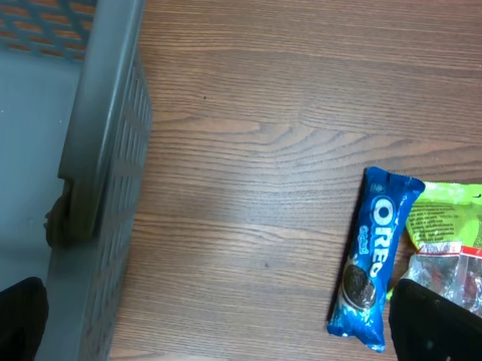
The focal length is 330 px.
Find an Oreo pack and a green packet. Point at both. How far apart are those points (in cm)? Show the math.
Oreo pack: pixel (392, 190), depth ≈ 36.4 cm
Green packet: pixel (464, 216), depth ≈ 36.5 cm
Gap in the image plane ≈ 8.8 cm
Depth gap = 36.5 - 36.4 = 0.1 cm
Total distance = √(gap in the image plane² + depth gap²) = √(8.8² + 0.1²) = 8.8 cm
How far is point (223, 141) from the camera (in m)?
0.391
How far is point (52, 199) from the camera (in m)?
0.382
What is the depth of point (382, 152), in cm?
39.7
